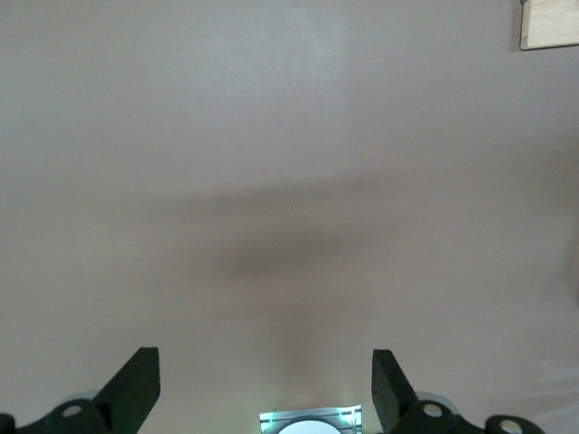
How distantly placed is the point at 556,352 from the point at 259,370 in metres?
0.545

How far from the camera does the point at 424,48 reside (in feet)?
1.657

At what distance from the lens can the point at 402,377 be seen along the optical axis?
0.125 meters

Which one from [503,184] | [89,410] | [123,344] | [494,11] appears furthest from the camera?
[123,344]

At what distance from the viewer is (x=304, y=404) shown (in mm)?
667

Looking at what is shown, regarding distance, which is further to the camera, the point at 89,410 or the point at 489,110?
the point at 489,110

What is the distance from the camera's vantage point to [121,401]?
11.7 cm

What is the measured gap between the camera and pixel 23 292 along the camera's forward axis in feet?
1.916

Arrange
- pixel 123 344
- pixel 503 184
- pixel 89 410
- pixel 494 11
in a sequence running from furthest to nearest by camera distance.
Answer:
pixel 123 344
pixel 503 184
pixel 494 11
pixel 89 410

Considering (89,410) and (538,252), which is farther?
(538,252)

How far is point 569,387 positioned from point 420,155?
0.552m

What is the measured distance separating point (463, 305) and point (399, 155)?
29.3cm

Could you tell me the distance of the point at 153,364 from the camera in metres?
0.144

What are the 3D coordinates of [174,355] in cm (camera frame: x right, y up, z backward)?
(-20.1, -24.2, -62.6)

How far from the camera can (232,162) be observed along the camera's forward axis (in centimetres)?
53.9

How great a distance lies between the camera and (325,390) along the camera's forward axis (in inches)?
25.97

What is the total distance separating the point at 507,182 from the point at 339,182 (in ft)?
0.871

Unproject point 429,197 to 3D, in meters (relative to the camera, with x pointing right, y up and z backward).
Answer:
(0.219, 0.030, -0.565)

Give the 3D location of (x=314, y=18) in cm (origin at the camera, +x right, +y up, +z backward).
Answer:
(3.4, 27.0, -48.9)

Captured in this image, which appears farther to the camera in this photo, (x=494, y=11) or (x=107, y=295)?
(x=107, y=295)

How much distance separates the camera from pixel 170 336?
61.6 centimetres

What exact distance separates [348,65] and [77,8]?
0.368 meters

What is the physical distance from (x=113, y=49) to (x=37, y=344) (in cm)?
49.9
